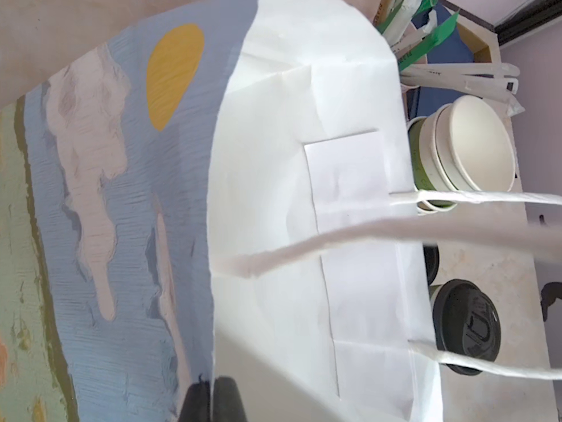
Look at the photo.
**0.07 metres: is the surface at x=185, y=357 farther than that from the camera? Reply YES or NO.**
YES.

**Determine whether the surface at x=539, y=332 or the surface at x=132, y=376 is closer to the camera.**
The surface at x=132, y=376.

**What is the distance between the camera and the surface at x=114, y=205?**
0.117 metres.

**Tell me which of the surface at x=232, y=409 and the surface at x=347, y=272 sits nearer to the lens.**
The surface at x=232, y=409.

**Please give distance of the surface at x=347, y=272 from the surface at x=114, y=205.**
0.128 metres.

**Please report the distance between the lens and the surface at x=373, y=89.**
0.191 metres.

